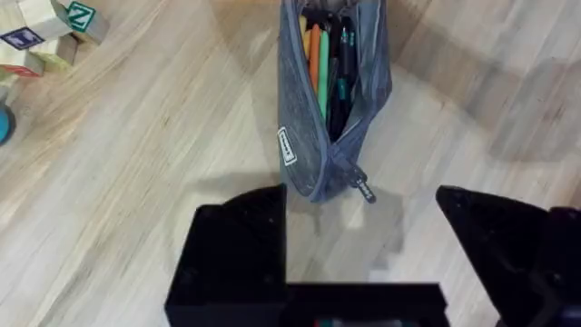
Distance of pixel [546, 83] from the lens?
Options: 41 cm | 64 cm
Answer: 41 cm
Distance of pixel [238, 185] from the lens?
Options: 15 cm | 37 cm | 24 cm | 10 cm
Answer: 37 cm
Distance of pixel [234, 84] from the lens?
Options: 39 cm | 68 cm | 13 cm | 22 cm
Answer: 39 cm
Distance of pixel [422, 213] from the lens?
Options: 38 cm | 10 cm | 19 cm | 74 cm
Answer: 38 cm
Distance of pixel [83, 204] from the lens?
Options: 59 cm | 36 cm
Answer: 36 cm
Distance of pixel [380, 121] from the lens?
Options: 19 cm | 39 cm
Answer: 39 cm
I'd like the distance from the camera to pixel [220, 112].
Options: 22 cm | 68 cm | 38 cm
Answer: 38 cm
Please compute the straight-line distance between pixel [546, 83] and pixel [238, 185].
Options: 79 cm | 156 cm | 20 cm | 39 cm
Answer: 39 cm
